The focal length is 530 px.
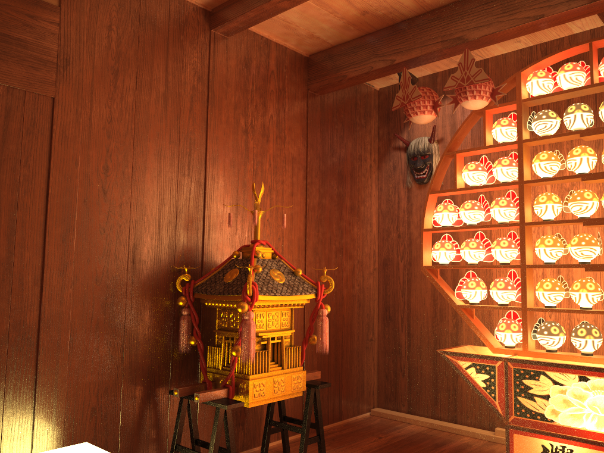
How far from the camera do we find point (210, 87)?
3.01 metres

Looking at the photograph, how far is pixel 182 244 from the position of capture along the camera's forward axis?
2.84 metres

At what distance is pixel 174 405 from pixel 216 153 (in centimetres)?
137

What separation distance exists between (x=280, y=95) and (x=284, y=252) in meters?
1.02

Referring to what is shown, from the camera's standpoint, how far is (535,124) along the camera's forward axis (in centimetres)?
268

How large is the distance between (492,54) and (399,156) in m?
0.98

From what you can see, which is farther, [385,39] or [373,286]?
[373,286]

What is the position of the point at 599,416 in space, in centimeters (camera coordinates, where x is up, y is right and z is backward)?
(-84, 132, -224)

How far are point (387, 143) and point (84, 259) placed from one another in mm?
2469

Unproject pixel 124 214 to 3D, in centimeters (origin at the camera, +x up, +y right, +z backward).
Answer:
(6, -86, -262)

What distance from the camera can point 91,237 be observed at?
2.50 m

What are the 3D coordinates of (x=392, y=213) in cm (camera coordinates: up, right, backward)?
(10, 70, -402)

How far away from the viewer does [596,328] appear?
2430 mm

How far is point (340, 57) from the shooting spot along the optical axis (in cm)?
342

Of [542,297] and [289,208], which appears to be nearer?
[542,297]

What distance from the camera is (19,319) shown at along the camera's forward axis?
2.26 metres

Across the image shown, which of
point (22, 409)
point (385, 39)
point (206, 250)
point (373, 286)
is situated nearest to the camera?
point (22, 409)

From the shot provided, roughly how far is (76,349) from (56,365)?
11 centimetres

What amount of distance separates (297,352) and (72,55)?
1772 mm

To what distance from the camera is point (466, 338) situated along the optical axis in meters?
3.51

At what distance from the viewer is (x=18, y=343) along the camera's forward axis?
2.25m

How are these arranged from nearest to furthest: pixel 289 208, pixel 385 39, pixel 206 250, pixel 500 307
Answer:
pixel 500 307 < pixel 206 250 < pixel 385 39 < pixel 289 208

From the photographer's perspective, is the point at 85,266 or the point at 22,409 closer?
the point at 22,409
